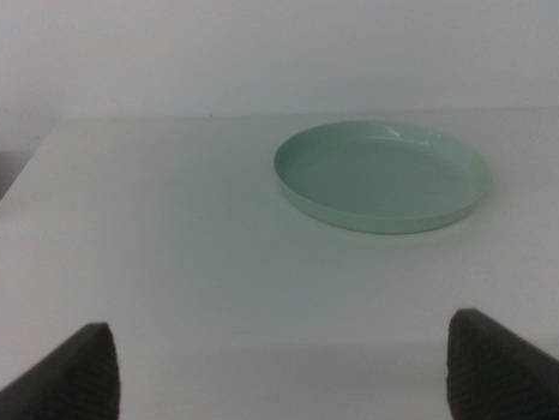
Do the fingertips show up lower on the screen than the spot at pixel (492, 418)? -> No.
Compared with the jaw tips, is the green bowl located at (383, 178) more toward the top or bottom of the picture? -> The green bowl located at (383, 178) is closer to the top edge than the jaw tips.
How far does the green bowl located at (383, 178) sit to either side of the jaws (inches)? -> From here, 4in to the right.
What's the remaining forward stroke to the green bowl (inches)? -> 15in along the approach axis.
